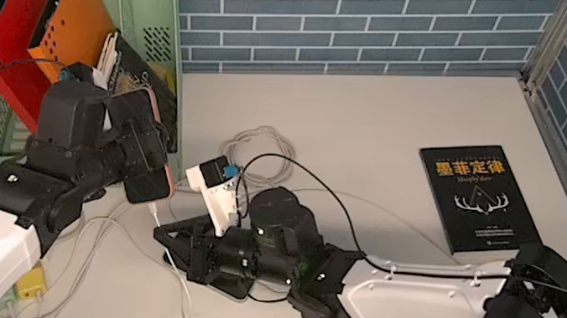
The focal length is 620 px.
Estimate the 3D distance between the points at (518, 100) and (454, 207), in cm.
32.5
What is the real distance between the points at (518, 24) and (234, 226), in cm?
76.3
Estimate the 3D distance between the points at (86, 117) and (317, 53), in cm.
73.2
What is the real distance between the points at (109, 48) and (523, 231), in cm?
72.9
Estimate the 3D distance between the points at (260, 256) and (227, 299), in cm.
24.0
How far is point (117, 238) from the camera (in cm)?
99.3
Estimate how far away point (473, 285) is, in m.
0.535
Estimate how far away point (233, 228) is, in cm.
77.3
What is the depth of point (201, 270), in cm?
73.2
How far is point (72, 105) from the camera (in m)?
0.578
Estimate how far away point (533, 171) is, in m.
1.097
